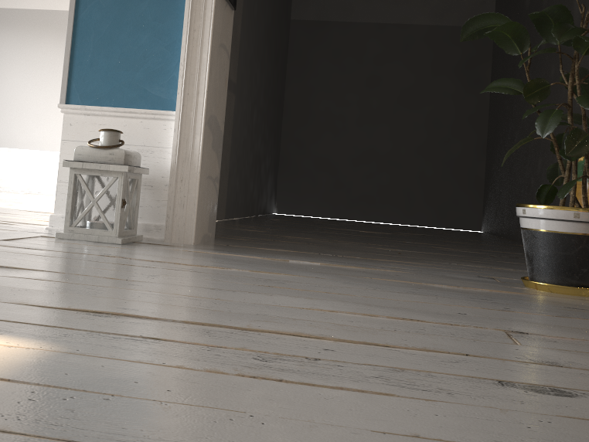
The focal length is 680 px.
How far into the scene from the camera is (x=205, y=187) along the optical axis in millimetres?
3190

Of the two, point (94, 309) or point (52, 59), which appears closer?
point (94, 309)

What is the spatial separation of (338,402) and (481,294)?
1433 millimetres

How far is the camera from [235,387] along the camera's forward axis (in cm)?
92

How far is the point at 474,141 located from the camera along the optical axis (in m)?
8.81

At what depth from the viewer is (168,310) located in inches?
55.4

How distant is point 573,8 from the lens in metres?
5.19

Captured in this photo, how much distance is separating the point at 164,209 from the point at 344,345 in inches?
78.2

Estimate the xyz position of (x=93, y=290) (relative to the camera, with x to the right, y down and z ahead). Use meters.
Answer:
(-0.47, 0.16, 1.59)

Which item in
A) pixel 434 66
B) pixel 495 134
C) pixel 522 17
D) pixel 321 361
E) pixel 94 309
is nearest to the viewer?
pixel 321 361

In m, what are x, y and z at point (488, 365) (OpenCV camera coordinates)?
(0.32, 0.24, 1.20)

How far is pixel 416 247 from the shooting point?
4.31 metres

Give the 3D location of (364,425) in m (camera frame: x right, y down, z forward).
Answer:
(0.08, 0.23, 0.82)

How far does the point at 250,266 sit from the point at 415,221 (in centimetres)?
675

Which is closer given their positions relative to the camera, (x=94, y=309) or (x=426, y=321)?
(x=94, y=309)

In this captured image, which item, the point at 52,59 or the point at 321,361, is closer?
the point at 321,361

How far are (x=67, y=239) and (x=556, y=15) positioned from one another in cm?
208

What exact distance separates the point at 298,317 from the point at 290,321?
75mm

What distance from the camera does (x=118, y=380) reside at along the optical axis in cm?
90

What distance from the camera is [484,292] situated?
7.51ft

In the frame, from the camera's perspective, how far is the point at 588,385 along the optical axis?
113 centimetres

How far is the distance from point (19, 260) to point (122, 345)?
1062 mm

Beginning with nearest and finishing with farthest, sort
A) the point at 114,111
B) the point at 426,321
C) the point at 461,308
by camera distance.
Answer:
the point at 426,321, the point at 461,308, the point at 114,111
